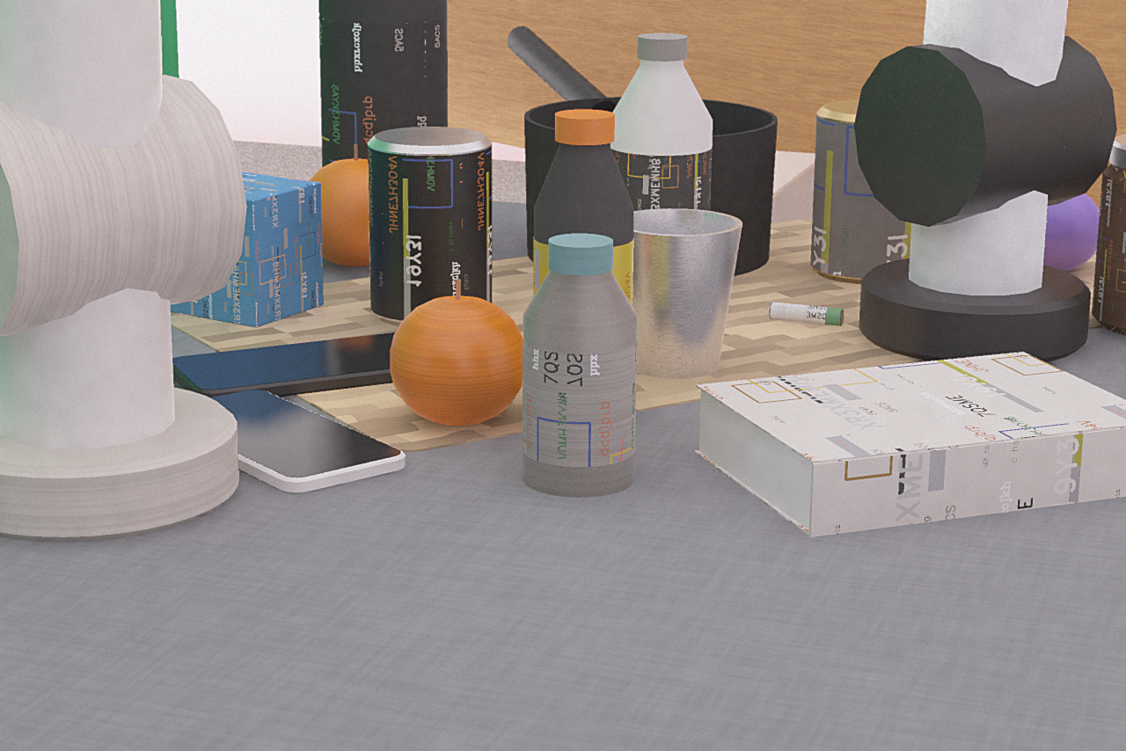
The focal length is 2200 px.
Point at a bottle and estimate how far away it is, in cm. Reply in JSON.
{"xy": [579, 375], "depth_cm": 100.6}
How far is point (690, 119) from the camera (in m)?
1.32
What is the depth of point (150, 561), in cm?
94.0
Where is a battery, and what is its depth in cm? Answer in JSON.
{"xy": [807, 314], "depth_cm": 132.2}
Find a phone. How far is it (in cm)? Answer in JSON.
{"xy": [303, 446], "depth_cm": 106.7}
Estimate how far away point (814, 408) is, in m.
1.04
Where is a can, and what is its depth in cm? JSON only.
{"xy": [428, 217], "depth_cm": 128.4}
